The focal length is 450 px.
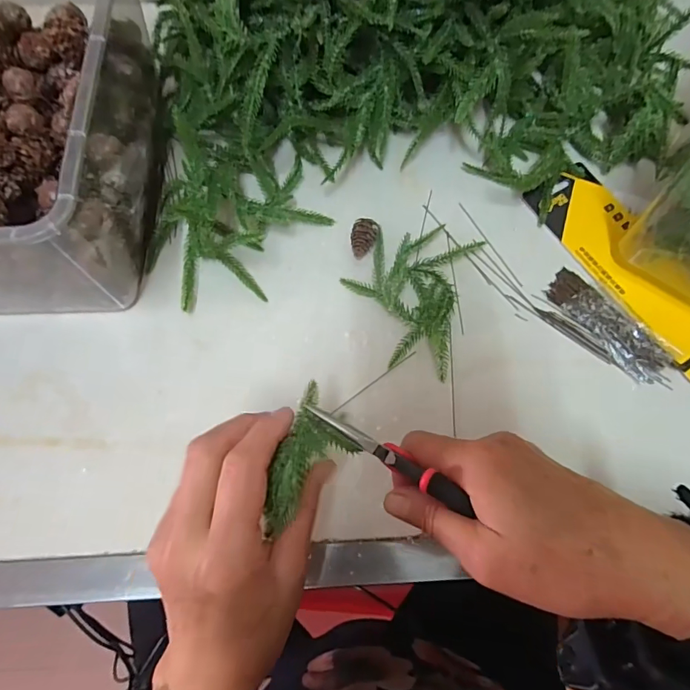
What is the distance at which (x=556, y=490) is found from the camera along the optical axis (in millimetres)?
201

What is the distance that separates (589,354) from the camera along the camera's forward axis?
376 mm

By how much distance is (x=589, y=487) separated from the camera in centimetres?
20.5

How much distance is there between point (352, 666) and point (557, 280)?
1.206 ft

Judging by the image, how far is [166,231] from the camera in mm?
400

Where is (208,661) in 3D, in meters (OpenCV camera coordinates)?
(-0.064, 0.149, 0.212)

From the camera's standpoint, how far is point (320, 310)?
385 millimetres

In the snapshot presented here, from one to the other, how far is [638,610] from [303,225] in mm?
355

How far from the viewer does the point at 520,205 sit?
0.422m

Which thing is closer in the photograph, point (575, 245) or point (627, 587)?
point (627, 587)

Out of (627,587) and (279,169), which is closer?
(627,587)

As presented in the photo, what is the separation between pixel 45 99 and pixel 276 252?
200 millimetres

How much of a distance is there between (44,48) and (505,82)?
36.9 cm

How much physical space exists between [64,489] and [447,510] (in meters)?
0.287

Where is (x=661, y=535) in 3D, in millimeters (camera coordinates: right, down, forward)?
(131, 79, 184)

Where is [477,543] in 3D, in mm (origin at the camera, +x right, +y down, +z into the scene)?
(58, 87, 196)

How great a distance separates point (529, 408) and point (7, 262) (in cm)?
39.3

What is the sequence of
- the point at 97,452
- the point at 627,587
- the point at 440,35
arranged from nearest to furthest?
the point at 627,587 → the point at 97,452 → the point at 440,35

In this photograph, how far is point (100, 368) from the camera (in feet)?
1.177

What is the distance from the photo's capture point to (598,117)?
0.457m

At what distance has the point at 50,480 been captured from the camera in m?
0.336

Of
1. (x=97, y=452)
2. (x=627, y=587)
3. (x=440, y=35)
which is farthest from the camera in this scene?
(x=440, y=35)

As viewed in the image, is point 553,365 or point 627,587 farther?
point 553,365
